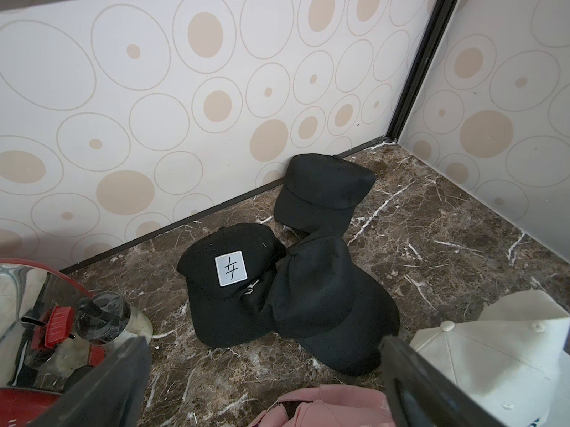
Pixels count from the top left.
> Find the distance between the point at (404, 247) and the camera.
52 cm
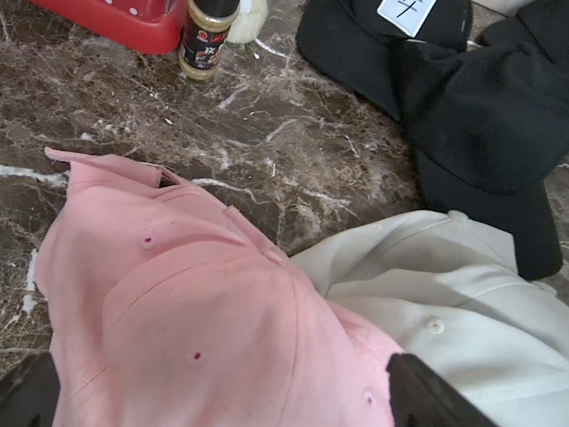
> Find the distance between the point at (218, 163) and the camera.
29 cm
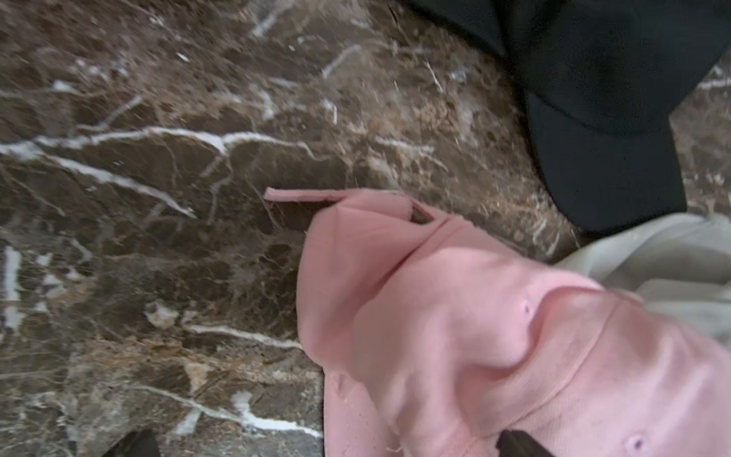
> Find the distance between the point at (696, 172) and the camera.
39 cm
